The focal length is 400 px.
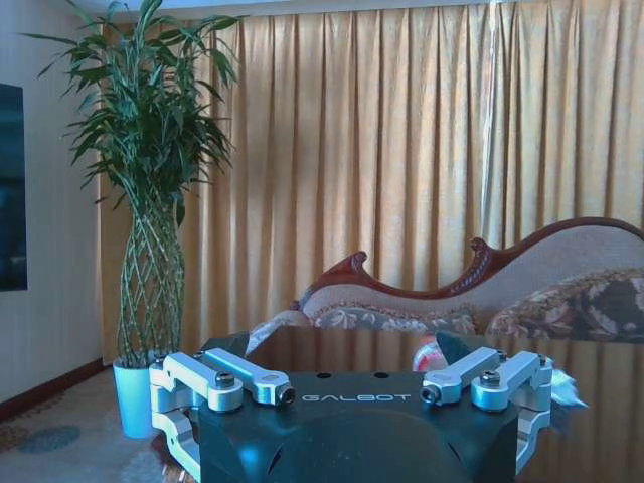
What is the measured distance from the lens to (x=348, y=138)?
7.985ft

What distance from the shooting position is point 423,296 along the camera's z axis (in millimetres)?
1864

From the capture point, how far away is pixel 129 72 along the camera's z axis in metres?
1.768

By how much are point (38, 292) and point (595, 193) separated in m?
3.215

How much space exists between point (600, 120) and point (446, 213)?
101.4 cm

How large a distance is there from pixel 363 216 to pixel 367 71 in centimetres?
88.1

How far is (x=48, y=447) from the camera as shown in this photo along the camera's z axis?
5.786 ft

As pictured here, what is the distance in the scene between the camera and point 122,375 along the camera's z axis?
5.922ft

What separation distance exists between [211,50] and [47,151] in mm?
1113

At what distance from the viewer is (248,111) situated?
2.504 metres

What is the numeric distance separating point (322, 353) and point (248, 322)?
1987 millimetres

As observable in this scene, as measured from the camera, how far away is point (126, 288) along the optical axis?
1836 mm

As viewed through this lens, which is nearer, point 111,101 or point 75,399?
point 111,101

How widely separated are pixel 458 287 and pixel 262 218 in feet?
4.194

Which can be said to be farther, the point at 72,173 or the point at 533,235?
the point at 72,173

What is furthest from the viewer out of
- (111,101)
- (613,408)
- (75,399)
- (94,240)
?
(94,240)

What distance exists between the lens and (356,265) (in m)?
1.931

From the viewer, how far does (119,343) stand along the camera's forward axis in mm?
1877

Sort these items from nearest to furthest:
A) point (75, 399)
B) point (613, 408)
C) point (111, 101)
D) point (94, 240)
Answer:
point (613, 408) < point (111, 101) < point (75, 399) < point (94, 240)

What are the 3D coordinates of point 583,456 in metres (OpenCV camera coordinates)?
(0.234, 0.190, 0.355)

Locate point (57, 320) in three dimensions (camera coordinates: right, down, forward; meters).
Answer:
(-1.574, 0.437, 2.320)

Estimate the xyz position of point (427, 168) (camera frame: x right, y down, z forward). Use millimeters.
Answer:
(614, -466, 2358)

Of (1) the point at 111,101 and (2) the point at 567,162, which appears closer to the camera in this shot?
(1) the point at 111,101
